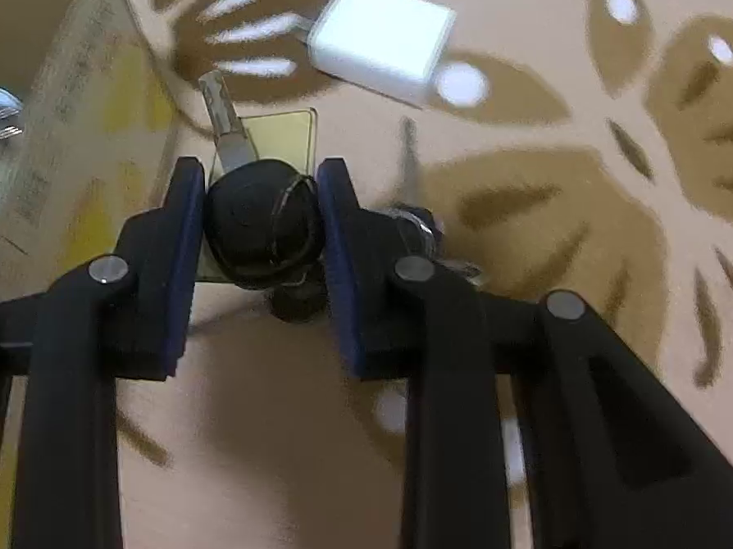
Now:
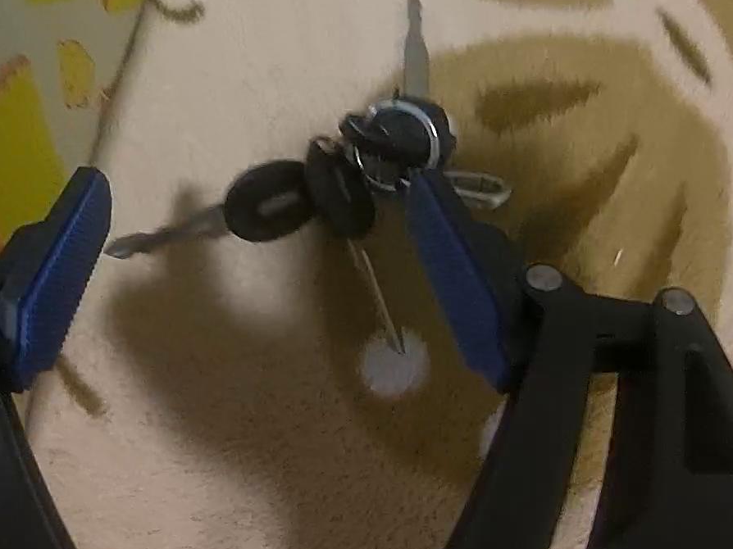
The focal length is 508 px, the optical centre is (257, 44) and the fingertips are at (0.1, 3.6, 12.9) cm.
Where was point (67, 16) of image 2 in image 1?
[126, 141]
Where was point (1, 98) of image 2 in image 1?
[85, 216]
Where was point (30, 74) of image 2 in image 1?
[103, 193]
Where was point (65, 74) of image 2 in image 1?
[125, 189]
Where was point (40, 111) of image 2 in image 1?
[110, 221]
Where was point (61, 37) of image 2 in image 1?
[122, 159]
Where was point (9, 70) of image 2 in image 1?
[89, 192]
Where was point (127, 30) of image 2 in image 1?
[163, 144]
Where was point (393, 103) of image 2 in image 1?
[392, 211]
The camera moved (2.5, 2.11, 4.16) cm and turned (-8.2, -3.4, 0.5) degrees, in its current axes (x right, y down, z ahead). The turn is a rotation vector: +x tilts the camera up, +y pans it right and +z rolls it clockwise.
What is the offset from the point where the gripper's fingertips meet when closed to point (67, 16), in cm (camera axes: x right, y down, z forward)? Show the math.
In image 1: (126, 141)
Lens distortion: small
Corrected for the turn = (126, 141) rotated by (8.2, 3.4, -0.5) degrees = (160, 67)
Shift in x = 160 - 67 = 93 px
Pixels from centre = 160 - 257 = -97 px
Depth = (focal length × move right - pixels from centre × move ahead) / shift = (508 × 2.5 - (-97) × 4.16) / 93 = (1270 - (-403.52)) / 93 = 1673.52 / 93 = 18.0 cm
Right of the camera ≈ -7.1 cm
Down from the camera ≈ -1.0 cm
From the fingertips = (right, down, depth) - fingertips = (-7.1, -1.0, 18.0) - (0.1, 3.6, 12.9) = (-7.2, -4.6, 5.1) cm
Between the fingers? no
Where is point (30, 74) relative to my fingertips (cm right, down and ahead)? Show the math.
In image 1: (103, 193)
Lens distortion: noticeable, but triangulation still works here
Corrected for the turn = (103, 193) rotated by (8.2, 3.4, -0.5) degrees = (140, 116)
Shift in x = 140 - 30 = 110 px
Pixels from centre = 140 - 257 = -117 px
Depth = (focal length × move right - pixels from centre × move ahead) / shift = (508 × 2.5 - (-117) × 4.16) / 110 = (1270 - (-486.72)) / 110 = 1756.72 / 110 = 16.0 cm
Right of the camera ≈ -7.7 cm
Down from the camera ≈ 1.0 cm
From the fingertips = (right, down, depth) - fingertips = (-7.7, 1.0, 16.0) - (0.1, 3.6, 12.9) = (-7.8, -2.6, 3.1) cm
Between the fingers? no
